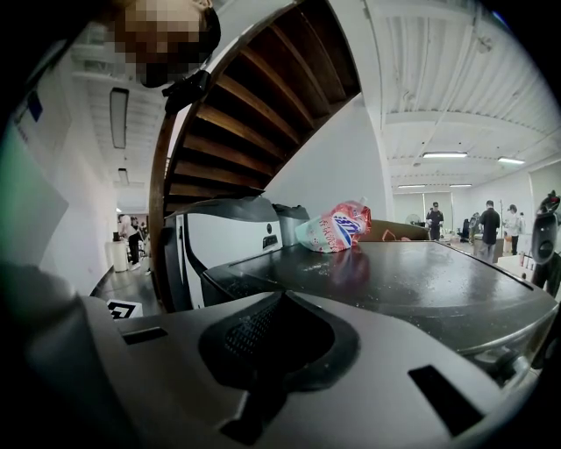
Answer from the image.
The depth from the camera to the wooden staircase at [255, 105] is 96.7 cm.
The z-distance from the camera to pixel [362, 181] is 139.9 cm.
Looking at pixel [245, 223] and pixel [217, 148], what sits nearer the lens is pixel [245, 223].
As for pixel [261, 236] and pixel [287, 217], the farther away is pixel [287, 217].
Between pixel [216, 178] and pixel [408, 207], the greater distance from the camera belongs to pixel [408, 207].
